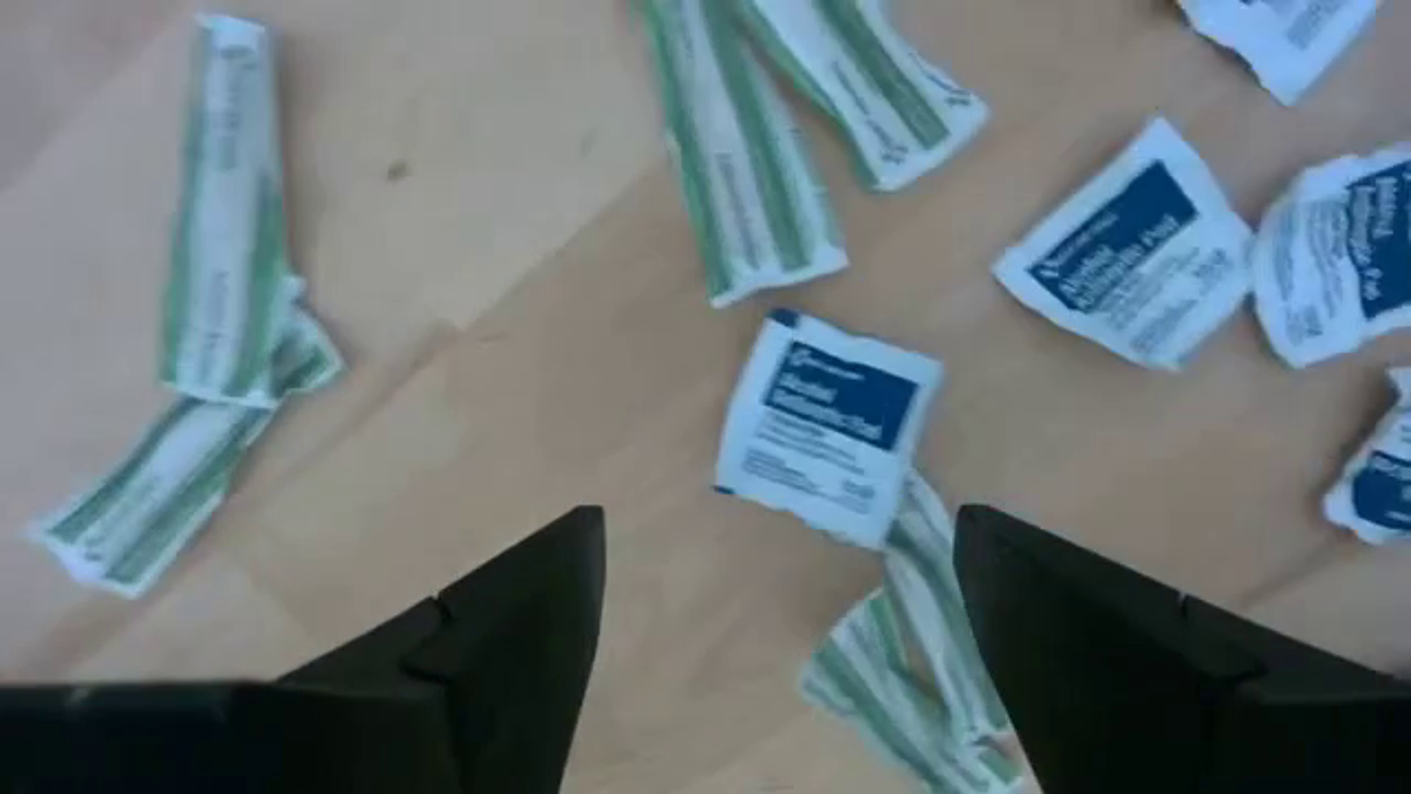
Rotate the picture 90 degrees clockwise. Does the small white packet near [1129, 267] end up below or above the long green-and-white strip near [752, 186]? Answer: below
Were the long green-and-white strip and the small white packet near [1129, 267] swapped, would the camera then see the small white packet near [1129, 267] to the left or right of the long green-and-white strip? Answer: left
